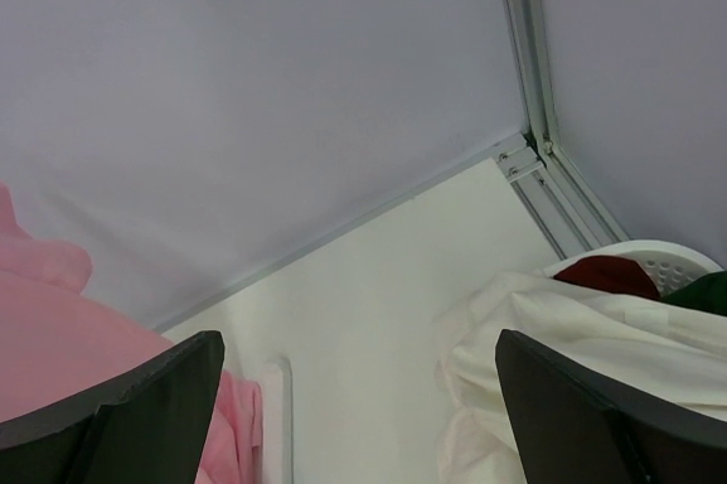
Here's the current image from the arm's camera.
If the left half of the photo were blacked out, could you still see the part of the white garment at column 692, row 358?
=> yes
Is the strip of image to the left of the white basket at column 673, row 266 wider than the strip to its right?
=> yes
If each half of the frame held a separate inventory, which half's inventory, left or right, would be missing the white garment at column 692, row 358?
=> left
